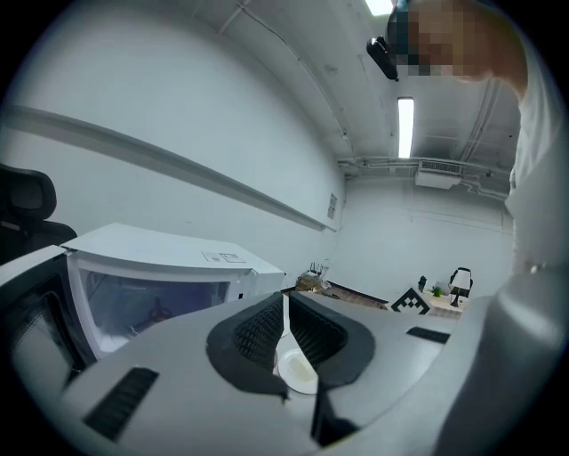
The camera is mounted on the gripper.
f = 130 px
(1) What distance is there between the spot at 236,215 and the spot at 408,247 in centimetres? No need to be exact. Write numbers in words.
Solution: Three hundred forty-eight centimetres.
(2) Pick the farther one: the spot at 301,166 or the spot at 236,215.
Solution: The spot at 301,166.
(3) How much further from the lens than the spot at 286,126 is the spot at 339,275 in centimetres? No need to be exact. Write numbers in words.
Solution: One hundred sixty-four centimetres.
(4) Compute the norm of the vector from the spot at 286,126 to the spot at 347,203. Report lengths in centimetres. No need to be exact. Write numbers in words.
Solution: Two hundred fifty-five centimetres.
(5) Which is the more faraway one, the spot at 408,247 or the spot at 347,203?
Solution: The spot at 347,203.
